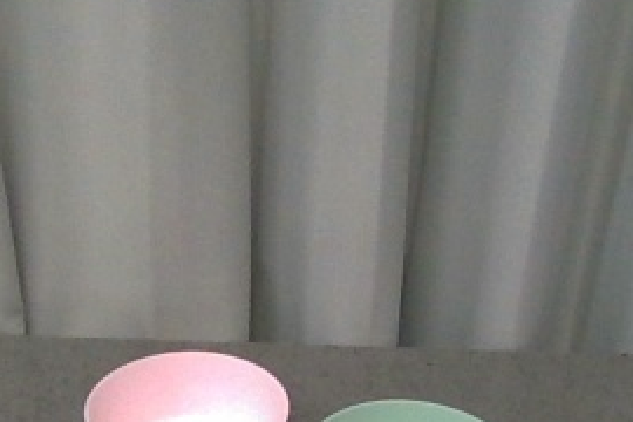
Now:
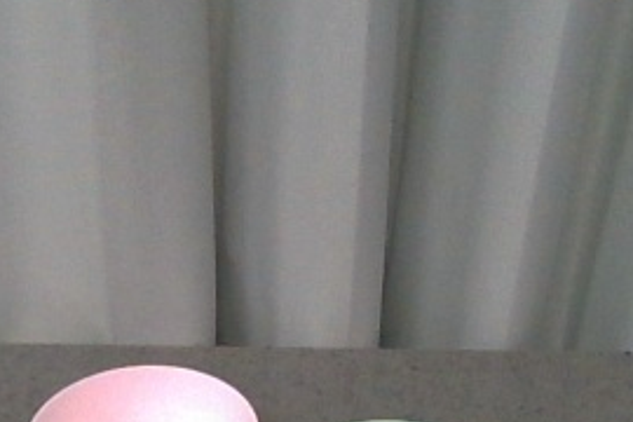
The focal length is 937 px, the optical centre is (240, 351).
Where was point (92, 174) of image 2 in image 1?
[143, 183]
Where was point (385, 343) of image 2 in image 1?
[403, 342]
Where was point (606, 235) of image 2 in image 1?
[606, 247]
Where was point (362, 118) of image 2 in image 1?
[384, 136]
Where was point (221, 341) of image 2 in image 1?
[254, 338]
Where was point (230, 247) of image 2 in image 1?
[264, 252]
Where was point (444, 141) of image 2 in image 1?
[458, 159]
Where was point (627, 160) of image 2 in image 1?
[624, 179]
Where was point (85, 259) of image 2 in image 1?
[134, 260]
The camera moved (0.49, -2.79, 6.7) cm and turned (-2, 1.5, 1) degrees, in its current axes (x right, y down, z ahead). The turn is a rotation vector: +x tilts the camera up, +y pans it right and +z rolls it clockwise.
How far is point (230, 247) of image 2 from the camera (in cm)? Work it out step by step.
In image 1: (264, 252)
Lens distortion: small
Without the rotation = (264, 252) rotated by (2, -1.5, -1) degrees = (237, 219)
Shift in y = 219 − 247 = -28 px
Pixels from centre = 219 − 351 = -132 px
Depth = (focal length × move down − pixels from centre × move ahead) ÷ shift = (937 × (-2.79) − (-132) × 6.7) ÷ (-28) = (-2614.23 − (-884.4)) ÷ (-28) = -1729.83 ÷ (-28) = 61.8 cm
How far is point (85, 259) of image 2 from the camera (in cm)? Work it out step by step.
In image 1: (134, 260)
Lens distortion: small
Without the rotation = (134, 260) rotated by (2, -1.5, -1) degrees = (107, 229)
Shift in y = 229 − 259 = -30 px
Pixels from centre = 229 − 351 = -122 px
Depth = (focal length × move down − pixels from centre × move ahead) ÷ shift = (937 × (-2.79) − (-122) × 6.7) ÷ (-30) = (-2614.23 − (-817.4)) ÷ (-30) = -1796.83 ÷ (-30) = 59.9 cm
